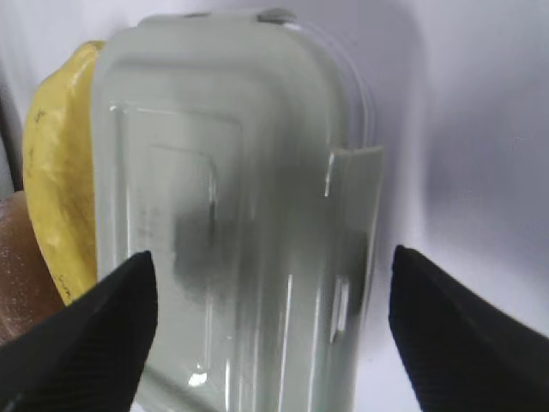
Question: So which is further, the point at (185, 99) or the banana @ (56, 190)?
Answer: the banana @ (56, 190)

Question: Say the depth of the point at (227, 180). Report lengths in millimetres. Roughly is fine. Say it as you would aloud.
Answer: one hundred ten millimetres

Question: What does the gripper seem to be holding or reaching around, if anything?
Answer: Its fingers are on either side of a grey-green, rounded block-like object, but it isn't clear whether they are touching it.

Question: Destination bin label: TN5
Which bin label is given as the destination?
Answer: Bin TN5

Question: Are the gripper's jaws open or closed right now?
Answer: The gripper is open, with a wide gap between its two dark fingers.

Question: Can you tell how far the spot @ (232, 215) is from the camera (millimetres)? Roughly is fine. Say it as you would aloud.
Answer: one hundred eleven millimetres

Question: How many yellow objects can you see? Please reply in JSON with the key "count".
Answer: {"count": 1}

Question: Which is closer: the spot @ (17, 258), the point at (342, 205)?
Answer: the point at (342, 205)

